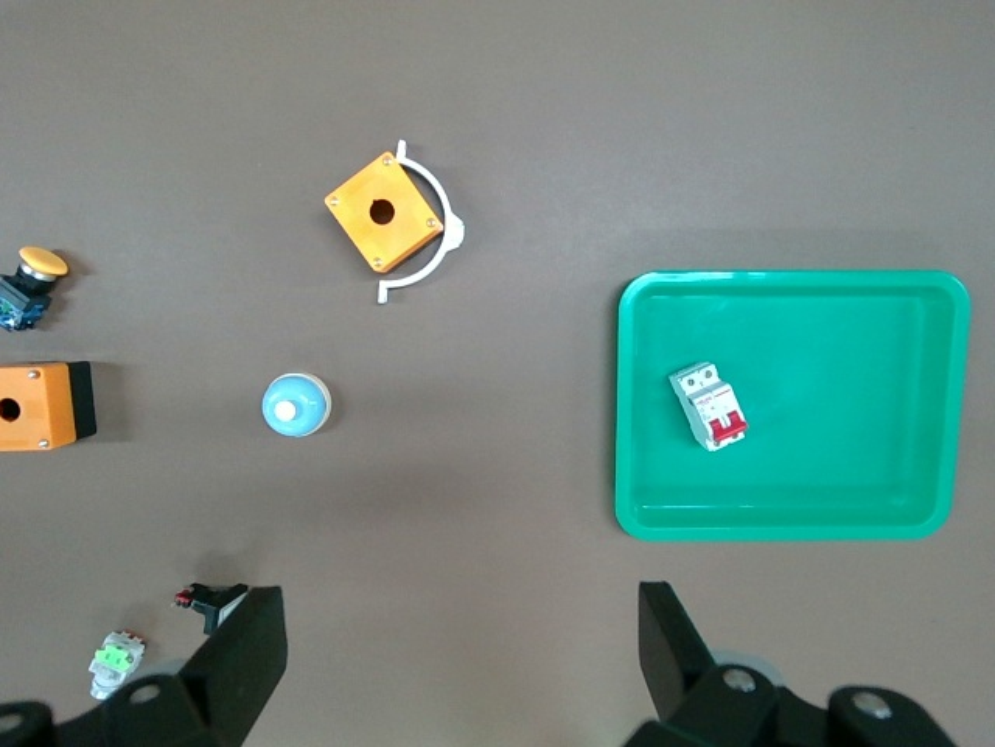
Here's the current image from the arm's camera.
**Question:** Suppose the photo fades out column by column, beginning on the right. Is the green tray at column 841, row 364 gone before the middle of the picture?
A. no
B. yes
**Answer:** B.

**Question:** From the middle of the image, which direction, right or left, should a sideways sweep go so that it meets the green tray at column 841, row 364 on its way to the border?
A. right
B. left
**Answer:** A.

